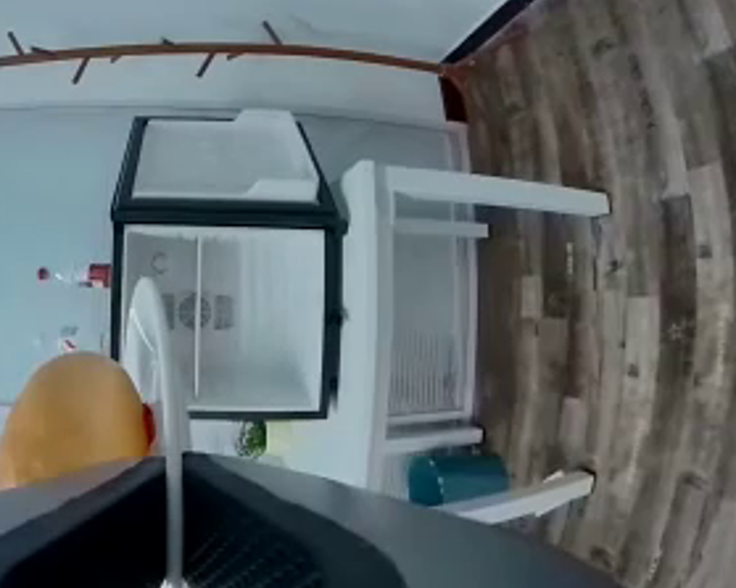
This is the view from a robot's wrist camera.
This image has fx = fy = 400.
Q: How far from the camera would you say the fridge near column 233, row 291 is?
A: approximately 950 mm
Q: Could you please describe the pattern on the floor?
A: The floor has a wood-grain plank pattern with mixed lighter and darker boards.
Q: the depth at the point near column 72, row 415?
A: approximately 104 mm
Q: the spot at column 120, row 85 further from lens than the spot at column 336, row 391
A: yes
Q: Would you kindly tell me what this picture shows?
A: It is a sideways view of a small open, empty fridge on a white table, with a wooden rack with pegs on the wall and a plank floor.
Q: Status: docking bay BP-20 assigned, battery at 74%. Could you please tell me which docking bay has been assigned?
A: The assigned docking bay is BP-20.
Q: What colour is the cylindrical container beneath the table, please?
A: Dark teal
